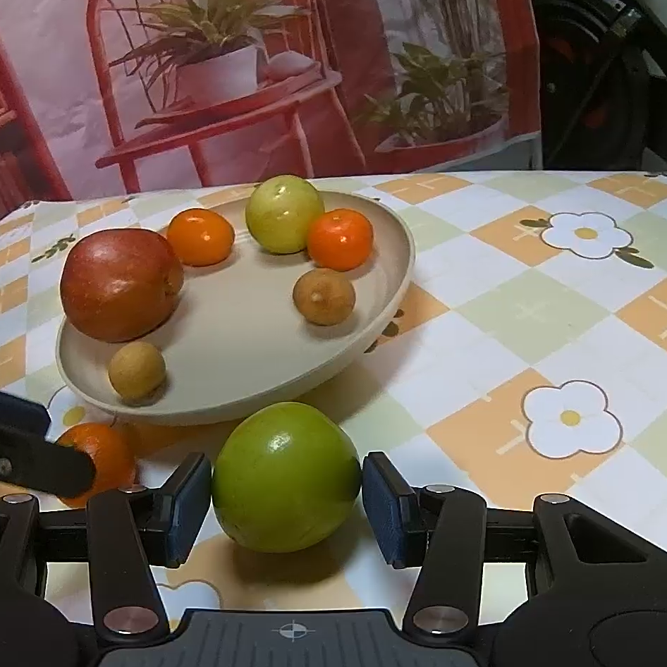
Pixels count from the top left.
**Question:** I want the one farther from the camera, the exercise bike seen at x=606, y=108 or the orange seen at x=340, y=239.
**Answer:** exercise bike

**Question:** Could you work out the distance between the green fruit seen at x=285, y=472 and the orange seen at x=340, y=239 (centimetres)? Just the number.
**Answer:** 17.4

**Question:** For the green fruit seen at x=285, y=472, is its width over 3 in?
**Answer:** no

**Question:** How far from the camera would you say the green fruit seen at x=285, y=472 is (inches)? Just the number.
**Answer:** 5.2

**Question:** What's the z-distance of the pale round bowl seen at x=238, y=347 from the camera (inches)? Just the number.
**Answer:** 10.4

